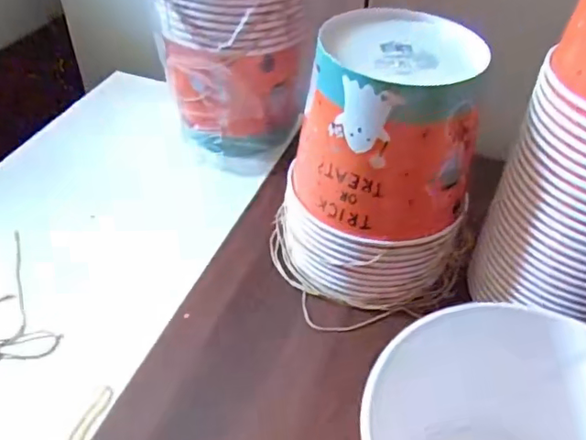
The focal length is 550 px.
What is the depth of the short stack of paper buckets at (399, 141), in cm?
47.4
